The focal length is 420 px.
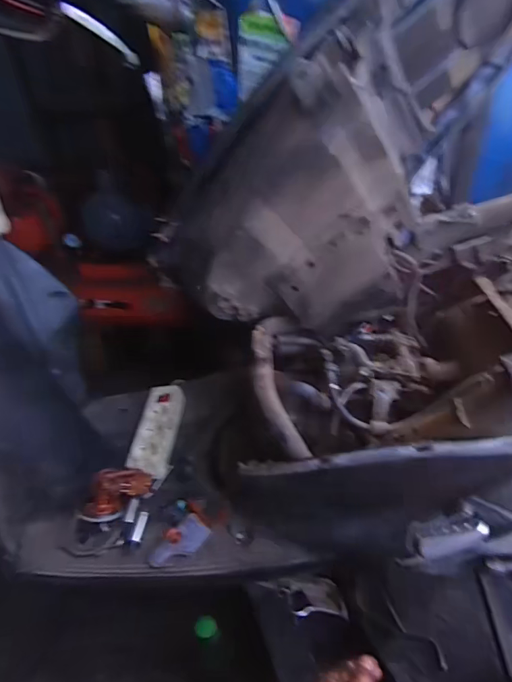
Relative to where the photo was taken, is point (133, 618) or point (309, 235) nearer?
point (309, 235)

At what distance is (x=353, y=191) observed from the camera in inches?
20.95

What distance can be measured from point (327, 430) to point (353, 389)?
0.066 metres

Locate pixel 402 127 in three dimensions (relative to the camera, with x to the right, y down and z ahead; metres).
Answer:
(0.211, -0.304, 0.623)

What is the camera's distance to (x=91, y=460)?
2.222ft

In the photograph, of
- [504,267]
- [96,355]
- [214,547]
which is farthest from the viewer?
[96,355]

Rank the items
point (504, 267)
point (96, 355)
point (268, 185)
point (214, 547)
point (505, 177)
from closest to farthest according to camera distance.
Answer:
1. point (268, 185)
2. point (214, 547)
3. point (504, 267)
4. point (96, 355)
5. point (505, 177)

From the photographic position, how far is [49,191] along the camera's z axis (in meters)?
1.141

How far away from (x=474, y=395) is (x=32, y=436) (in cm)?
58.6

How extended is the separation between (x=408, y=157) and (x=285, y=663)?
0.837m

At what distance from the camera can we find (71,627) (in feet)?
2.352

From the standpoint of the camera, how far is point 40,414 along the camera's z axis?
624 mm

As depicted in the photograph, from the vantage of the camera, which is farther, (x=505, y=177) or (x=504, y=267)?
(x=505, y=177)

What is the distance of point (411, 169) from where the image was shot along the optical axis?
67.8 centimetres

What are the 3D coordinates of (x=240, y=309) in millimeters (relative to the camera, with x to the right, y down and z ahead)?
(-23, -43, 626)

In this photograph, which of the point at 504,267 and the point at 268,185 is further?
the point at 504,267

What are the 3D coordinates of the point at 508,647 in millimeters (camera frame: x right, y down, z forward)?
(450, 548, 709)

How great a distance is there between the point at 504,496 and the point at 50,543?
62.6 cm

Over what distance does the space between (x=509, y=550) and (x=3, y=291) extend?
29.21 inches

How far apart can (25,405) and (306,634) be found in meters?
0.595

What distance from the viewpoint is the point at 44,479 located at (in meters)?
0.620

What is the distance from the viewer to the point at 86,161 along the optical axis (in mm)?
1136

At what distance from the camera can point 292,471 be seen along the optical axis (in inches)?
19.57
